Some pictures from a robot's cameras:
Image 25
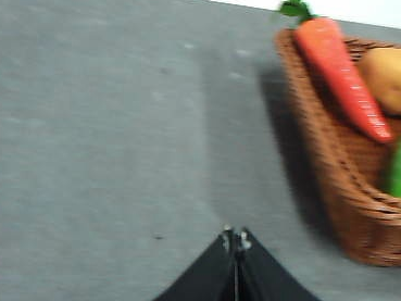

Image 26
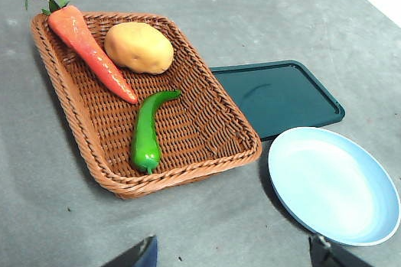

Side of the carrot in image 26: left.
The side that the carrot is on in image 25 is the right.
